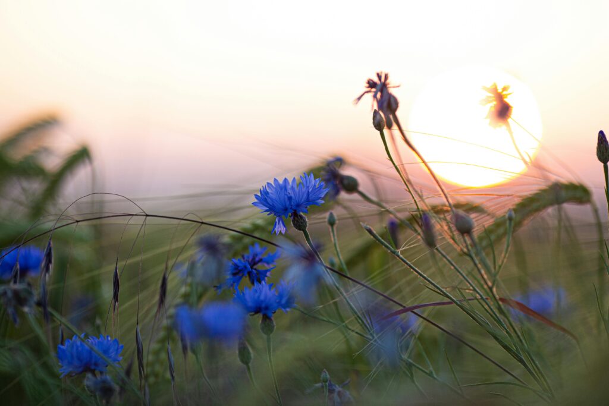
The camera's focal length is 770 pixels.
> Out of the spot at (566, 261) and the spot at (286, 208), which one is the farther away?
the spot at (566, 261)
> The dried flower head at (381, 96) is how far from the camera? Round it.
42 centimeters
> What distance is the spot at (160, 339) from the camera at? Round it.
49 centimeters
> Give the depth of the blue cornflower flower at (289, 198) relative to the camera. Round it.
39 centimeters
